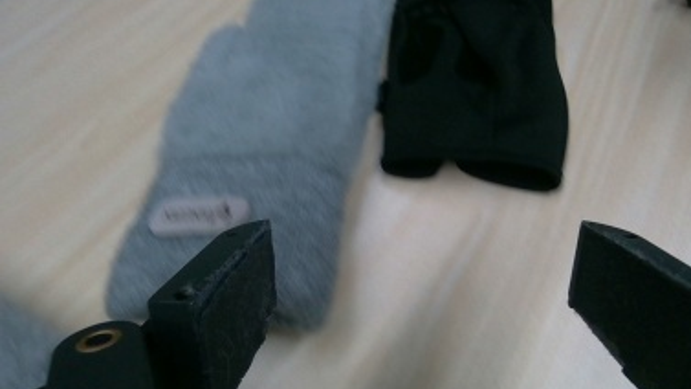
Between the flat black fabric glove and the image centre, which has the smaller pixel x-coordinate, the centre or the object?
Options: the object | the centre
the centre
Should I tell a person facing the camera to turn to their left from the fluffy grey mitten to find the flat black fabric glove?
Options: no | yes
yes
